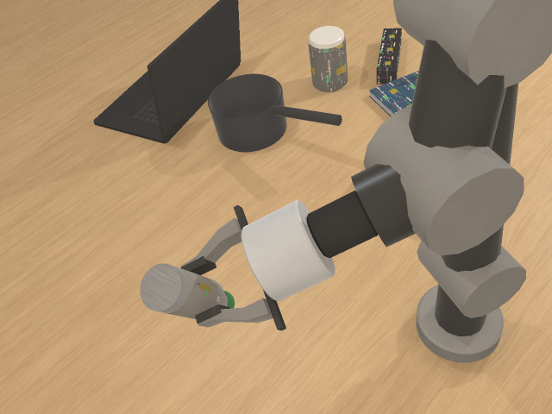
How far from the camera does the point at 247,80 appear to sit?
1267mm

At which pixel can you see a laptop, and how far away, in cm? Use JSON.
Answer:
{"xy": [179, 78], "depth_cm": 121.7}

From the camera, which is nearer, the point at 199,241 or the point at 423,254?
the point at 423,254

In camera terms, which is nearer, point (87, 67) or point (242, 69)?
point (242, 69)

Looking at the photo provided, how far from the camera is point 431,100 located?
44.8 centimetres

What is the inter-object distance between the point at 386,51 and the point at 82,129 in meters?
0.793

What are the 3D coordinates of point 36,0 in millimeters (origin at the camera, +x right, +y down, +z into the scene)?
(-884, -763, 1973)

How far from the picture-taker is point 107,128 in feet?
4.434

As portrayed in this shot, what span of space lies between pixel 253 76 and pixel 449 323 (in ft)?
2.409

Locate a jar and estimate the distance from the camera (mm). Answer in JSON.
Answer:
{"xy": [328, 58], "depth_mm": 1250}

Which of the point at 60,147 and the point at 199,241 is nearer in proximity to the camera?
the point at 199,241

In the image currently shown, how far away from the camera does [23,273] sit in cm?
105.9

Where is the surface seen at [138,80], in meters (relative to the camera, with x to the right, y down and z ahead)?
(-0.377, -0.346, 1.467)

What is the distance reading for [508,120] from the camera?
0.504 metres

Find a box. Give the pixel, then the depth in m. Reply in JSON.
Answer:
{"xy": [389, 56], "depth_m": 1.321}

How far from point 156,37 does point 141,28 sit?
0.321ft

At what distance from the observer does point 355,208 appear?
1.593 ft

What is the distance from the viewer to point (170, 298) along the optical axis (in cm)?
48.2

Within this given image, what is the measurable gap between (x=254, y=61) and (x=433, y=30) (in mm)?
1083

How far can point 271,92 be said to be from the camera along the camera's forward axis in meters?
1.268

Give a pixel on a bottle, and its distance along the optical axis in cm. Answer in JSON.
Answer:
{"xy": [181, 291], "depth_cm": 48.2}
